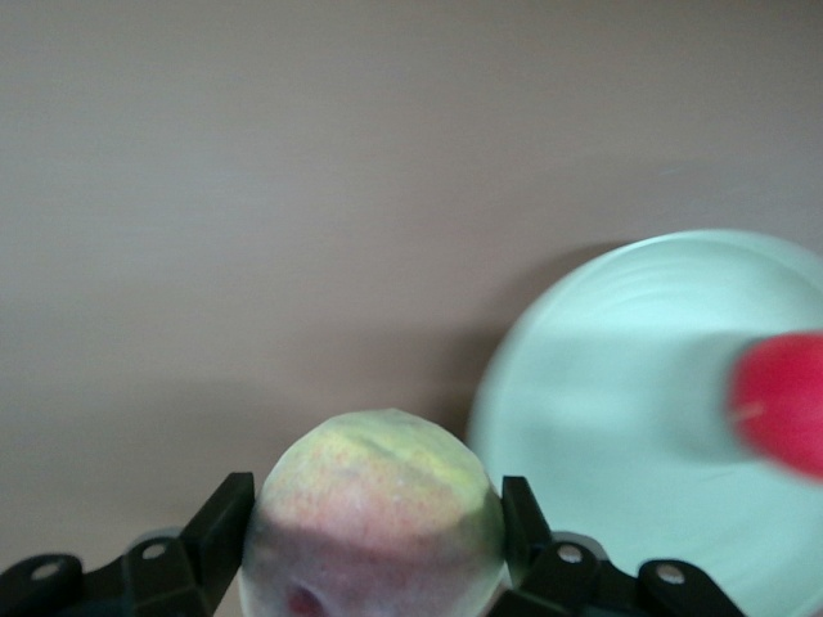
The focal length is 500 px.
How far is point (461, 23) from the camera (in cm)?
25.9
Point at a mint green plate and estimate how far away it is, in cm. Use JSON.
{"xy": [601, 395], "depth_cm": 27.2}
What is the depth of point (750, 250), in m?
0.26
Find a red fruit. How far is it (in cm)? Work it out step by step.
Pixel: (776, 386)
Endpoints: (776, 337), (776, 458)
Apparent size = 458 - 337 = 121 px
Actual size: about 6.0 cm
Distance from the camera = focal length * actual size / apparent size = 500 * 6.0 / 121 = 24.8 cm
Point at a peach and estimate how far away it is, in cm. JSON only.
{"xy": [376, 521], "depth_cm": 12.1}
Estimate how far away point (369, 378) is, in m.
0.27
